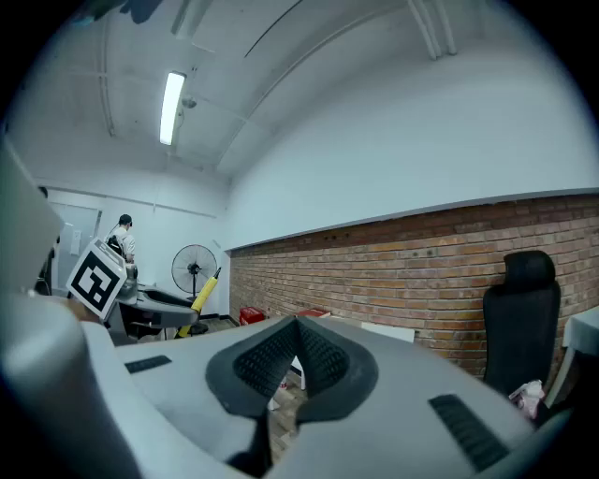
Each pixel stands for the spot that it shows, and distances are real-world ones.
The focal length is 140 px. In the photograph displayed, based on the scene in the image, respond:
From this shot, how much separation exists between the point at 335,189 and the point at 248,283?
1.723m

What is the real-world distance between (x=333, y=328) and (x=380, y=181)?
90.6 centimetres

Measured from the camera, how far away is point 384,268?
0.806m

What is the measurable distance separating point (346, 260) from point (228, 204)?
2.632 m

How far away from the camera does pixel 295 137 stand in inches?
55.08

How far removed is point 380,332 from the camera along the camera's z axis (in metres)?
0.657

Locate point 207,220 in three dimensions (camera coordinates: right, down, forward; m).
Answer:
(-1.809, -0.416, 2.447)

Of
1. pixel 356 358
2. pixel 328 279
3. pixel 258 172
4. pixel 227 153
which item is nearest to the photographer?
pixel 356 358

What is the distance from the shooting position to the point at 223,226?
8.639 ft

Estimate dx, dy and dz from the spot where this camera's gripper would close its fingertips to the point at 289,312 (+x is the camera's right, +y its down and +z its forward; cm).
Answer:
(-9.9, 65.4, 120.5)

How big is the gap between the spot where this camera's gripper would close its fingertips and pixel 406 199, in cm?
83.5

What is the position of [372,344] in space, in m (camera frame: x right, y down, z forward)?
(0.041, 0.059, 0.065)

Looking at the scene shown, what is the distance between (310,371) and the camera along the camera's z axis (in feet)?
0.276

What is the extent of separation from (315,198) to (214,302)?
104.53 inches

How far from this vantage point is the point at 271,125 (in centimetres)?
170.3

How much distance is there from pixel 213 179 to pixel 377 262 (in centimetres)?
327.5

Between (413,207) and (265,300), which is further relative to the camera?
(265,300)

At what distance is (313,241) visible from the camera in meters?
1.234

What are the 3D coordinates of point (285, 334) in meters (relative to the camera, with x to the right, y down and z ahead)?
(-0.011, 0.068, 0.093)

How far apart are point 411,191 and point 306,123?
134.4 centimetres

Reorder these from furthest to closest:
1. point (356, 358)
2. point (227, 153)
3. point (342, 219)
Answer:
point (227, 153)
point (342, 219)
point (356, 358)

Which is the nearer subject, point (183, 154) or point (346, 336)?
point (346, 336)

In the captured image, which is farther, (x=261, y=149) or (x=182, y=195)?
(x=182, y=195)

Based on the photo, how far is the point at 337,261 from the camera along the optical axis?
3.439ft

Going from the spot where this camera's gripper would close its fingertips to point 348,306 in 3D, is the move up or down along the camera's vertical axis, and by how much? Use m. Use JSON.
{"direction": "down", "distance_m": 0.408}

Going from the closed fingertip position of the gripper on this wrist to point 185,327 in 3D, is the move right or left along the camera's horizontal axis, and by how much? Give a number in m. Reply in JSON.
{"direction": "left", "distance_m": 0.180}

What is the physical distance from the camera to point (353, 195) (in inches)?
34.15
